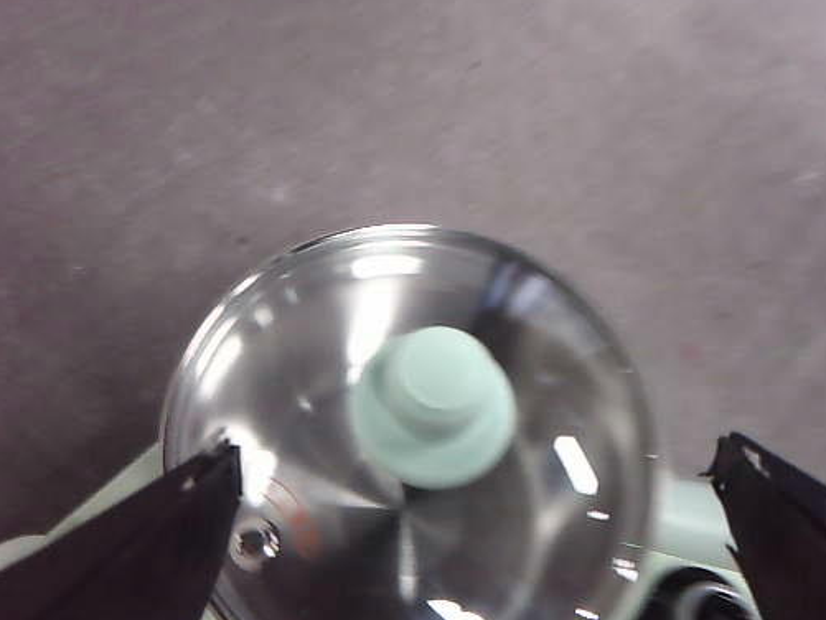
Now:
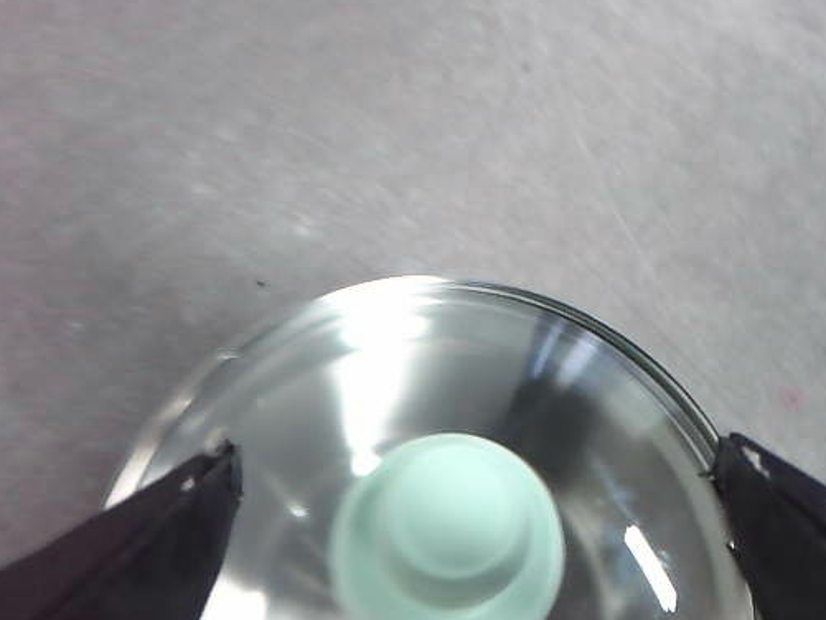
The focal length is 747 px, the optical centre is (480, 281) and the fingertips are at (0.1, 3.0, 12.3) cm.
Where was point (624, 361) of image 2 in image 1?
[566, 303]
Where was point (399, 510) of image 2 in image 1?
[406, 368]
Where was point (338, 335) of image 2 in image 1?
[335, 267]
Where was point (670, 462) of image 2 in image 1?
[597, 385]
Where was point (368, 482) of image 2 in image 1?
[378, 357]
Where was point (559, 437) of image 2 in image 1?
[507, 355]
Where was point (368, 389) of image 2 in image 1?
[361, 315]
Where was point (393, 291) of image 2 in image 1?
[384, 233]
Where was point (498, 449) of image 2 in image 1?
[472, 339]
